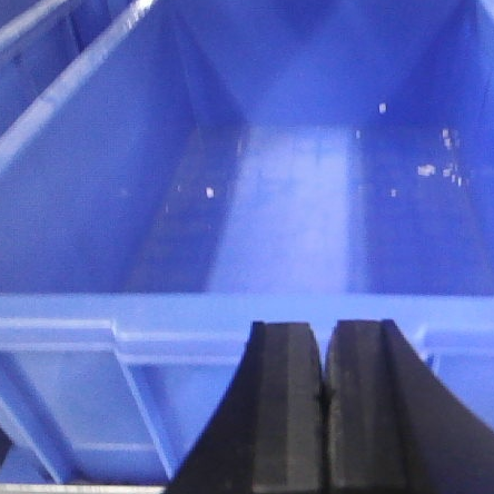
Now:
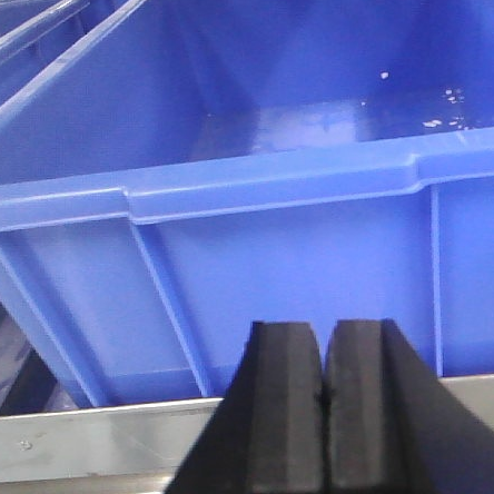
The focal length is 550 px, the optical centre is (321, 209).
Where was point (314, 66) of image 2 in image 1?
[312, 90]
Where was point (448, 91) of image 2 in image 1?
[445, 132]
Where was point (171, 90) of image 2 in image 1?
[162, 108]
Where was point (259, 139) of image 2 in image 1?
[249, 163]
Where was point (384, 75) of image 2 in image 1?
[382, 107]
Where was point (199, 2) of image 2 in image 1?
[199, 13]
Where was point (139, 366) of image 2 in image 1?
[110, 459]
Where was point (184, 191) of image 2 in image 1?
[177, 337]
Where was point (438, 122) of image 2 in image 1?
[432, 170]
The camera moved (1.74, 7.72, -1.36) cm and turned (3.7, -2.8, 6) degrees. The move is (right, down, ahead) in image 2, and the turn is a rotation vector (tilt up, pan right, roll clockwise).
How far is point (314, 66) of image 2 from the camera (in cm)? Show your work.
In image 1: (312, 90)
Lens distortion: small
Corrected for the turn = (312, 90) rotated by (-3.7, 2.8, -6) degrees = (328, 127)
Shift in y = 127 - 66 = 61 px
Pixels from centre = 127 - 209 = -82 px
Depth = (focal length * move down - pixels from centre * move ahead) / shift = (550 * 7.72 - (-82) * (-1.36)) / 61 = (4246 - 111.52) / 61 = 4134.48 / 61 = 67.8 cm
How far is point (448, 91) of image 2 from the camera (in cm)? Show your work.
In image 1: (445, 132)
Lens distortion: small
Corrected for the turn = (445, 132) rotated by (-3.7, 2.8, -6) degrees = (466, 153)
Shift in y = 153 - 91 = 62 px
Pixels from centre = 153 - 209 = -56 px
Depth = (focal length * move down - pixels from centre * move ahead) / shift = (550 * 7.72 - (-56) * (-1.36)) / 62 = (4246 - 76.16) / 62 = 4169.84 / 62 = 67.3 cm
